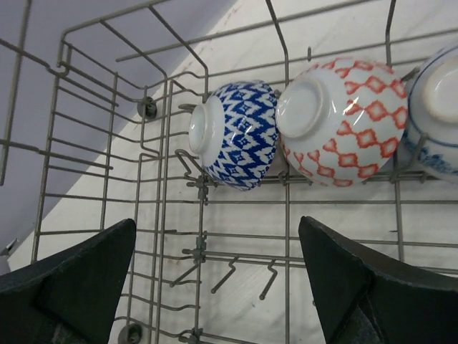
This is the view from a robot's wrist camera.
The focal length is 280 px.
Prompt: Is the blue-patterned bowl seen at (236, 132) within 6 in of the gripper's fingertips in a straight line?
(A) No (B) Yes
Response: B

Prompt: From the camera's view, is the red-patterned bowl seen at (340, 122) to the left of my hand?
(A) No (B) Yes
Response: A

